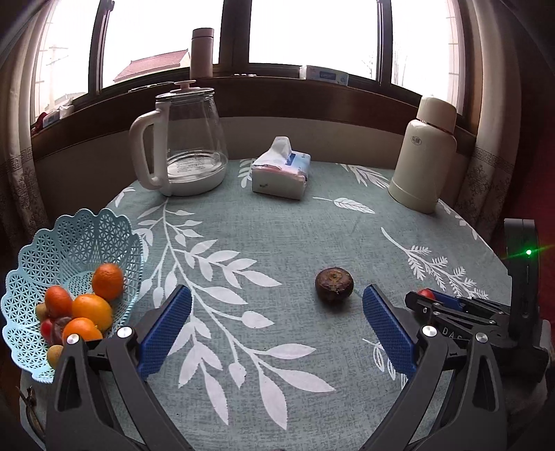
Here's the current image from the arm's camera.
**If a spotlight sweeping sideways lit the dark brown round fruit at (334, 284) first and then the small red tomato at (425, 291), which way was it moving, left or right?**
right

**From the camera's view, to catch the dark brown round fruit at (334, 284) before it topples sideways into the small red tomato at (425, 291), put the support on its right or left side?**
right

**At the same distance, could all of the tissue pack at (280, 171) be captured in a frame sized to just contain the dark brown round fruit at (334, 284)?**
no

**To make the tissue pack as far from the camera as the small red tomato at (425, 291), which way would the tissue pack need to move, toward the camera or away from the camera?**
toward the camera

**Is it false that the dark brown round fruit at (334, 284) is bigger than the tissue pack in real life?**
yes

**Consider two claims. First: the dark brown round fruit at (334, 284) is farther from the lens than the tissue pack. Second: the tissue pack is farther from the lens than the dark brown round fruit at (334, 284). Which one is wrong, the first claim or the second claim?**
the first claim

